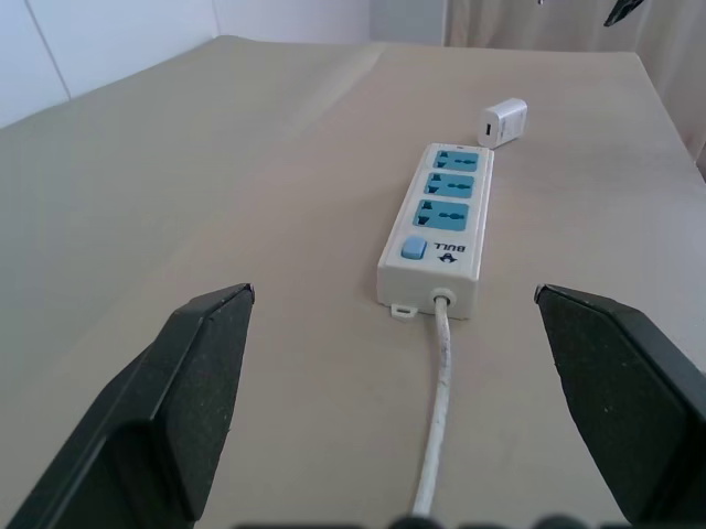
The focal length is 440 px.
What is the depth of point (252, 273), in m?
0.291
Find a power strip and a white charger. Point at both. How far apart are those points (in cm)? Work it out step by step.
Power strip: pixel (430, 259), depth ≈ 24.0 cm
White charger: pixel (501, 123), depth ≈ 40.2 cm
Offset in the image plane ≈ 16.0 cm
Depth offset = 40.2 − 24.0 = 16.2 cm
Distance = √(offset in the image plane² + depth offset²) = √(16.0² + 16.2²) = 22.8 cm
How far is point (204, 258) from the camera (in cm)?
30.7
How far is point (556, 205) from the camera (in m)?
0.338
